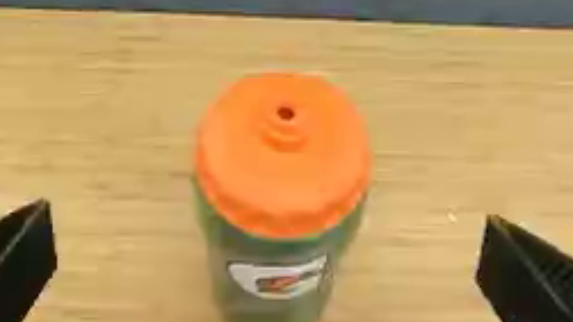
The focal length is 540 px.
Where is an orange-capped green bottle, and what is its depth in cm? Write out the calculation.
Location: (281, 156)
Endpoints: (199, 207), (361, 207)
Apparent span = 361 - 199 = 162 px
Actual span: about 6.5 cm
Distance = focal length * actual span / apparent span = 540 * 6.5 / 162 = 21.7 cm
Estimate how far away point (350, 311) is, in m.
0.38
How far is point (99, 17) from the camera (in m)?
0.53
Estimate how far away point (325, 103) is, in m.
0.23
